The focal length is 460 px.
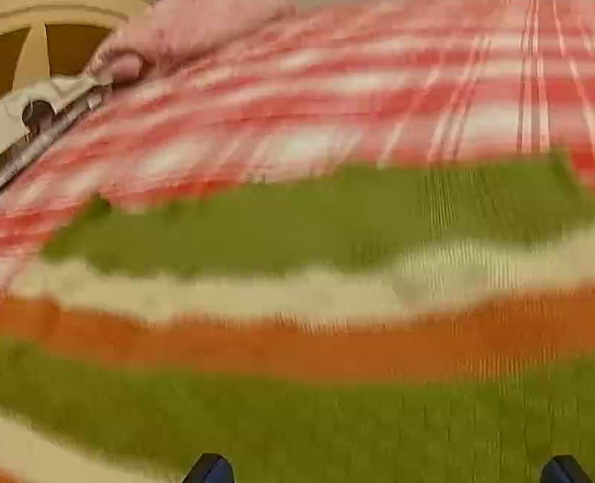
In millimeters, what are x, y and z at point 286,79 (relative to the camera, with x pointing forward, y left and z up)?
(612, 23, 229)

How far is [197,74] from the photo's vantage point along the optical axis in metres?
0.857

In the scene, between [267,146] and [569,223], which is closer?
[569,223]

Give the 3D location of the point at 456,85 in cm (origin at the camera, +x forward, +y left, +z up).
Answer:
(44.5, -15.9, 17.3)

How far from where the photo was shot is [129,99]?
894mm

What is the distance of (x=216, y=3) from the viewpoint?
3.932 ft

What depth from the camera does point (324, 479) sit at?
5.75 inches

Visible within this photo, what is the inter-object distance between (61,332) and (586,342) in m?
0.285

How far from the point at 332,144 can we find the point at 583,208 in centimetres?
24.9

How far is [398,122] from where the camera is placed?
1.316ft

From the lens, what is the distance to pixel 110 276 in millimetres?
293

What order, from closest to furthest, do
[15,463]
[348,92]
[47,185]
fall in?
[15,463] < [348,92] < [47,185]

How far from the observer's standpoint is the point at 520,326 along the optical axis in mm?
153

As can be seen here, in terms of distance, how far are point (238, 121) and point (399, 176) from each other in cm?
27.8

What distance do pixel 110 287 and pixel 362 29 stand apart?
2.352ft

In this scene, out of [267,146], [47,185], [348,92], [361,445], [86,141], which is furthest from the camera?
[86,141]

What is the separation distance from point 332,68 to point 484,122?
0.311m

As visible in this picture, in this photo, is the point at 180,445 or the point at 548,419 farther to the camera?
the point at 180,445

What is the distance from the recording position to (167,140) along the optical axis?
545 mm

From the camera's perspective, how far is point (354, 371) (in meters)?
0.173

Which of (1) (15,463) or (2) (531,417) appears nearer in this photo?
(2) (531,417)

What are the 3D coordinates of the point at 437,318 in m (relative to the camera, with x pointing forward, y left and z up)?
(0.175, -0.056, -0.031)

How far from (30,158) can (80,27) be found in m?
0.666
